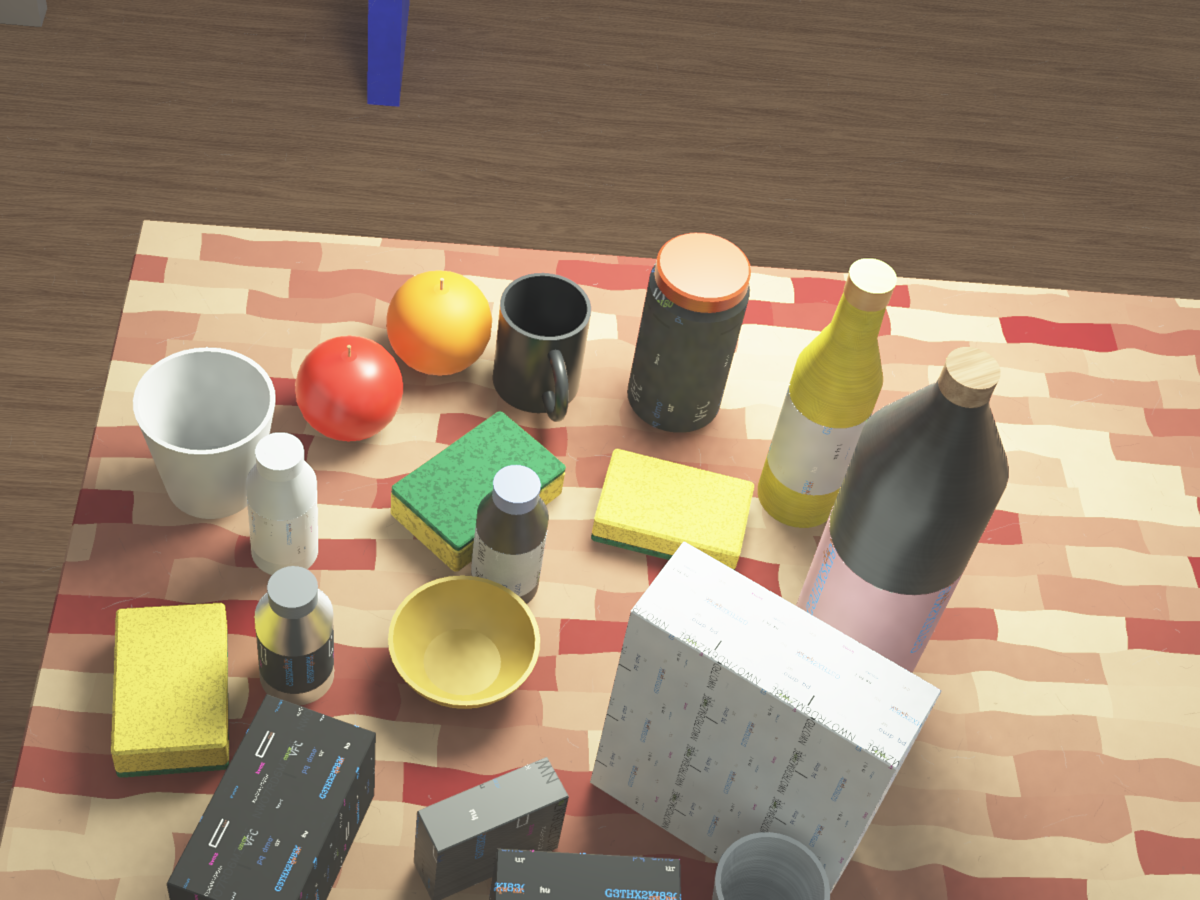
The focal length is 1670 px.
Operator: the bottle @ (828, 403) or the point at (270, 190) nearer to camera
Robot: The bottle @ (828, 403).
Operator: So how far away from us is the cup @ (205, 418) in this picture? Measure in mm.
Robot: Approximately 1176 millimeters.
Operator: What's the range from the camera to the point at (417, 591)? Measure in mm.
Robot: Approximately 1104 millimeters.
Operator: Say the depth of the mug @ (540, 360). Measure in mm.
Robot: Approximately 1207 millimeters.
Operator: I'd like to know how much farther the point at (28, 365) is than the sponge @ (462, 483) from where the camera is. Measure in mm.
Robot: Approximately 855 millimeters.
